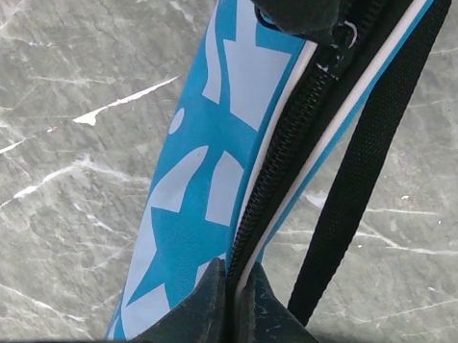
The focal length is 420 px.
If air were blown at the black zipper at pixel (371, 6) from the photo's middle outward, which way would the black zipper at pixel (371, 6) be pushed, right or left?
=> Right.
The black zipper at pixel (371, 6) would end up on which side, left or right, if the picture were turned through 360°?
=> Right.
